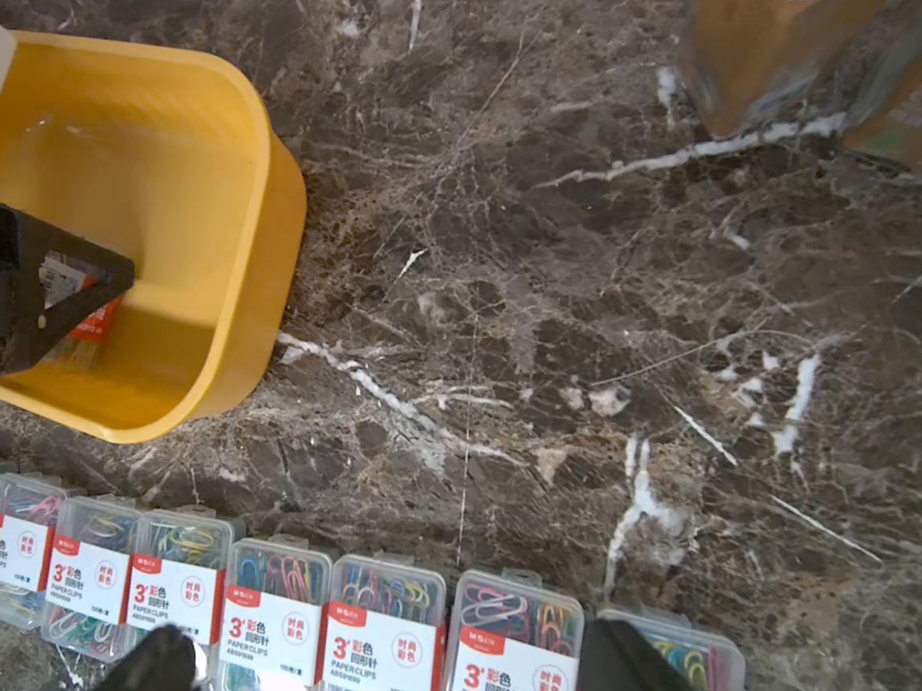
Is a 20 centimetres forward movement of the gripper going to overshoot the shallow yellow plastic tub @ (123,138) with the fingertips? No
Should the gripper go up or down in the frame to retreat from the shallow yellow plastic tub @ (123,138)? Down
As seen in the picture, which way should the gripper move horizontally to make room between itself and the shallow yellow plastic tub @ (123,138)? Right
